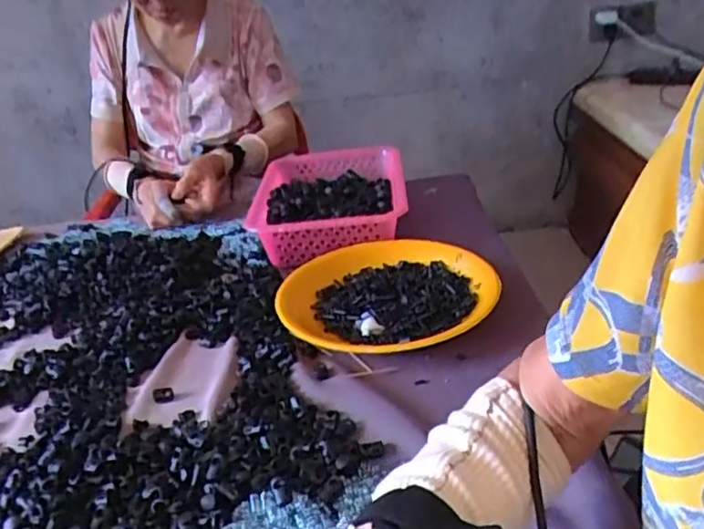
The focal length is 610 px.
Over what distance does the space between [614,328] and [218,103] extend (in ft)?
3.29

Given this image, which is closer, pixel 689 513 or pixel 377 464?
pixel 689 513

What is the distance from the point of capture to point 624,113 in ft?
4.54

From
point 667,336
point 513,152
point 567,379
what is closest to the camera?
point 667,336

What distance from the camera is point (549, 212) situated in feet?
6.08

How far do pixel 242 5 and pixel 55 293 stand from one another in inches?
23.57

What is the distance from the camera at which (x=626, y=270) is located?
28.6 centimetres

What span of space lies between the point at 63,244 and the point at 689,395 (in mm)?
921

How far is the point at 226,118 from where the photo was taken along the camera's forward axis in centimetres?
117.5

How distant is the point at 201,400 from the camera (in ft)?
2.02

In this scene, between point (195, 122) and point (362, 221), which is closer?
point (362, 221)

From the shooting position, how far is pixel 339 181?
1005mm

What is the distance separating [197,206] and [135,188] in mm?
167

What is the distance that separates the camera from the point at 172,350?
68.4 centimetres

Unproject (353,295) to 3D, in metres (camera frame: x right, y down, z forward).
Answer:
(0.002, 0.036, 0.711)

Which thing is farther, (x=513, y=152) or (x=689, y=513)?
(x=513, y=152)

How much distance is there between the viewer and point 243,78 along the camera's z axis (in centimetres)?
116.9

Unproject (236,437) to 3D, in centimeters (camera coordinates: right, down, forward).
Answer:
(-9.8, 14.6, 51.9)

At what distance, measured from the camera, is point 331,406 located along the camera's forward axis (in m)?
0.57

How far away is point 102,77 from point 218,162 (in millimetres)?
317

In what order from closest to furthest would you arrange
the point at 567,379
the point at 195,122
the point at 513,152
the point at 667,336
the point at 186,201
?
the point at 667,336 < the point at 567,379 < the point at 186,201 < the point at 195,122 < the point at 513,152

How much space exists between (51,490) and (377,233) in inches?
18.70

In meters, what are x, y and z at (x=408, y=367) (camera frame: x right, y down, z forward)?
(0.057, 0.102, 0.611)
